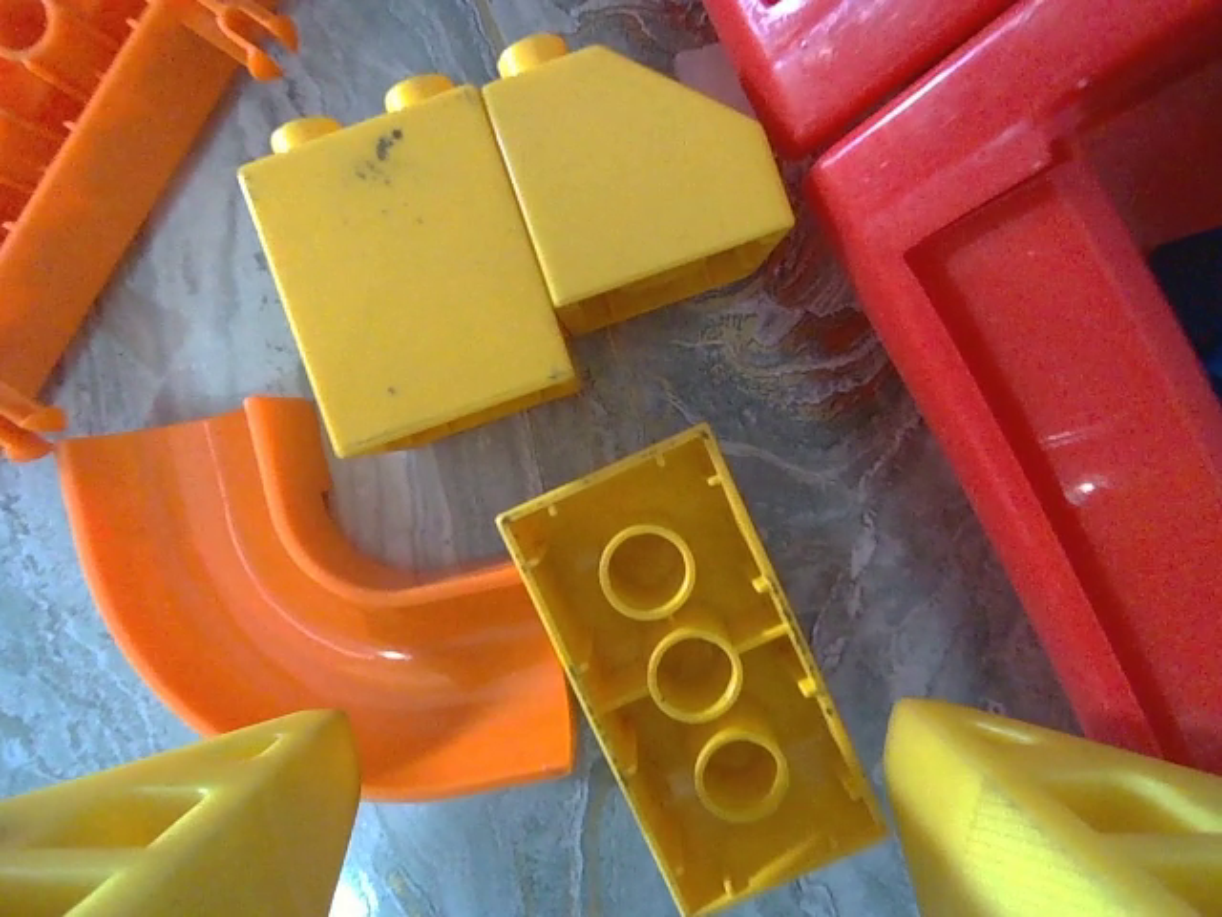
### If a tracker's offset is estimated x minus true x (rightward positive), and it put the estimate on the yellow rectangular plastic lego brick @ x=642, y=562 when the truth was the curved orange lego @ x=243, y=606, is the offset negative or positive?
positive

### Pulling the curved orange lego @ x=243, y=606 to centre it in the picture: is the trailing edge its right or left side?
left

